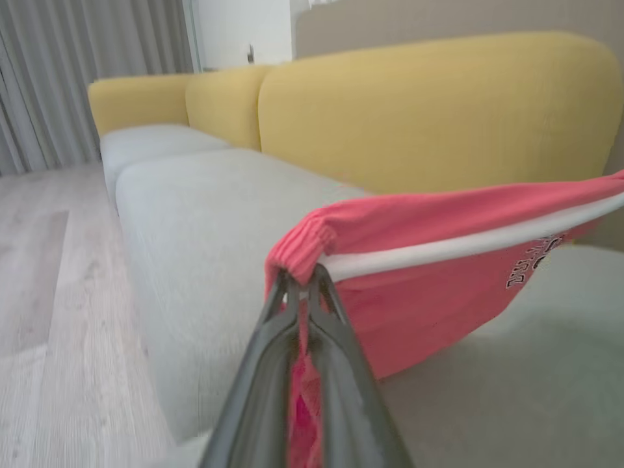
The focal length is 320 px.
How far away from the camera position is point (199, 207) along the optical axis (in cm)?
67.9

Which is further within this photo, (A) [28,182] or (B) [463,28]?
(A) [28,182]

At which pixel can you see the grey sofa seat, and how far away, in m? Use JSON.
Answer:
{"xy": [223, 214], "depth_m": 0.637}

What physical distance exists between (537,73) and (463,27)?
1.587 feet

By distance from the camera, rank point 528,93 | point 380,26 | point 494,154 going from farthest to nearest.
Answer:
point 380,26, point 494,154, point 528,93

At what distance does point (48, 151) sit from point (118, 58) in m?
1.003

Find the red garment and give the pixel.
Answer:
(424, 306)

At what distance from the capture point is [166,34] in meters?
2.828

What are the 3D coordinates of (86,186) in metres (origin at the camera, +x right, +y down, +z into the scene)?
(-1.519, -0.324, 2.088)

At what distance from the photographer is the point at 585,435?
21.3cm

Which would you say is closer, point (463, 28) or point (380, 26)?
point (463, 28)

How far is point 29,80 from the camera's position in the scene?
2.411 m

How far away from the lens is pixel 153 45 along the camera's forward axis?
2797 millimetres

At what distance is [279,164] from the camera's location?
1.057m

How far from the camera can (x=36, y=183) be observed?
2.223 meters

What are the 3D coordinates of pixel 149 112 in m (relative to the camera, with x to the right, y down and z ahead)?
(-1.125, -0.839, 2.184)

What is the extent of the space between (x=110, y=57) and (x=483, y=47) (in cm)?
310.2

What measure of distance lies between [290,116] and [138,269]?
0.800 meters

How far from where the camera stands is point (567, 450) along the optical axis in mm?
205
